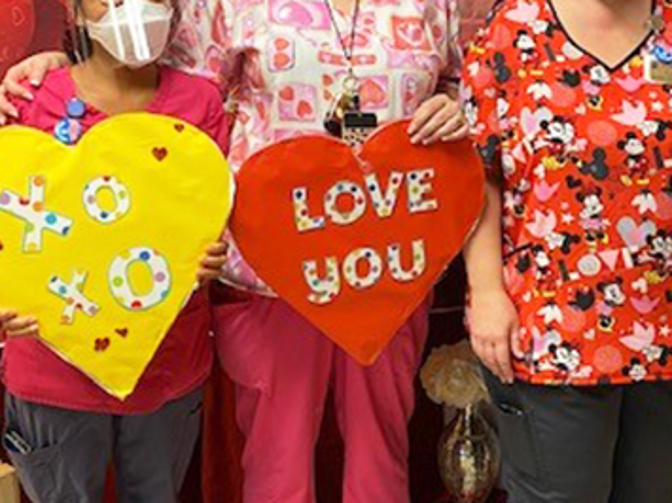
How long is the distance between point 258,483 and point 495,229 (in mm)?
622

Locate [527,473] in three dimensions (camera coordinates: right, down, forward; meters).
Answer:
(0.31, 0.36, 1.91)

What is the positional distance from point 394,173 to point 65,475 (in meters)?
0.71

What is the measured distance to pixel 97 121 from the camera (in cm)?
183

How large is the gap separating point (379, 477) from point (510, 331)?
427 mm

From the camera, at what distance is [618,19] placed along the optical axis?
1.81 meters

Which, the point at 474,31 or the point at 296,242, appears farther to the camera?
the point at 474,31

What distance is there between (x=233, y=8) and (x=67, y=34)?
277 mm

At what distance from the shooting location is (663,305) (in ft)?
5.94

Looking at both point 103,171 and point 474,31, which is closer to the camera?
point 103,171

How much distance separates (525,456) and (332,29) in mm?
757

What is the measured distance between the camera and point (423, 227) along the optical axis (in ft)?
6.21

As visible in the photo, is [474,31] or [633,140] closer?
[633,140]

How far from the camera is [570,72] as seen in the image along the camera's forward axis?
1784 mm

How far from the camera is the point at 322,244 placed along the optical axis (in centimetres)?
187

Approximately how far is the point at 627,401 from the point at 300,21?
0.81 metres

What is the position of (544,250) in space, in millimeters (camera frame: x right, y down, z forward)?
(328, -1, 1830)

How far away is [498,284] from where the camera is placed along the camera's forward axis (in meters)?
1.89

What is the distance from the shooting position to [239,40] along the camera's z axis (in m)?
1.87

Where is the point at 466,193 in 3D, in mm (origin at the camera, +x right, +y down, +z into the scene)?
(209, -92, 1861)

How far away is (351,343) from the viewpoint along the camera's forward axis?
1.91 metres
